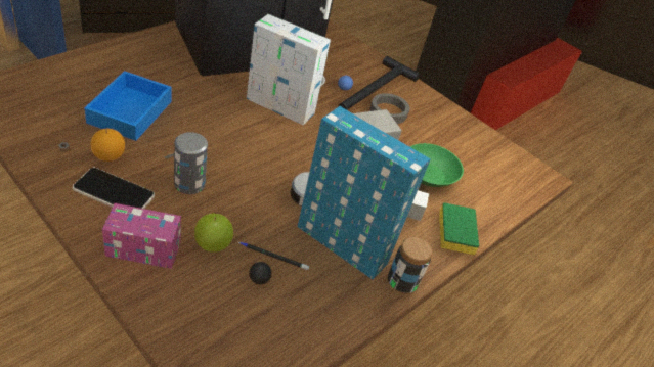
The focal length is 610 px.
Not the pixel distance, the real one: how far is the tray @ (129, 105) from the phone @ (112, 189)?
around 29 centimetres
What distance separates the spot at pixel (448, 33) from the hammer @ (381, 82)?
around 132 centimetres
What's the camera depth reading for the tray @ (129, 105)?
around 143 centimetres
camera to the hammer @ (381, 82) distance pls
around 165 centimetres
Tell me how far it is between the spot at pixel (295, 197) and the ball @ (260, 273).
around 24 centimetres
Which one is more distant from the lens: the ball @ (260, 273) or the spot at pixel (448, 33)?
the spot at pixel (448, 33)
